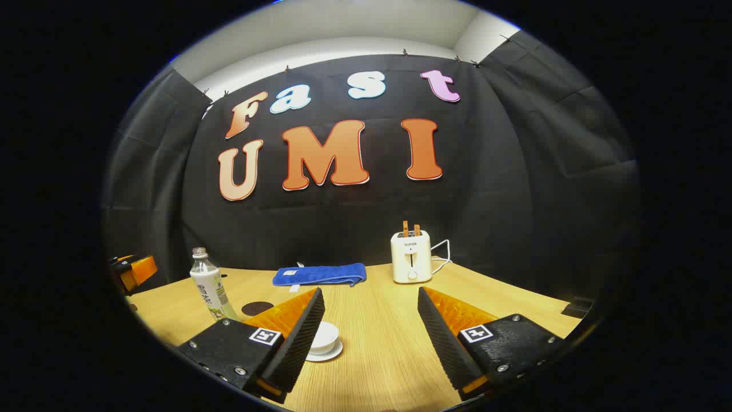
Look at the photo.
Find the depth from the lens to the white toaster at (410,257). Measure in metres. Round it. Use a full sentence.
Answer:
The estimated depth of the white toaster at (410,257) from the camera is 0.52 metres.
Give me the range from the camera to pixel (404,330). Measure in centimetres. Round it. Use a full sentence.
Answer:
The z-distance from the camera to pixel (404,330) is 27 centimetres.
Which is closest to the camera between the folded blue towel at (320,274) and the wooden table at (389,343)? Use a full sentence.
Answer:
Of the folded blue towel at (320,274) and the wooden table at (389,343), the shallower in depth is the wooden table.
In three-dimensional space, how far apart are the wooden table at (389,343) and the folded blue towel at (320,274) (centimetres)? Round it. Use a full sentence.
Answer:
The distance from the wooden table at (389,343) to the folded blue towel at (320,274) is 41 centimetres.
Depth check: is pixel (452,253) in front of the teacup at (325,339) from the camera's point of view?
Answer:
No
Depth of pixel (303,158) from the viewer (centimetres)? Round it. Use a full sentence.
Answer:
From the viewpoint of this photo, pixel (303,158) is 72 centimetres away.
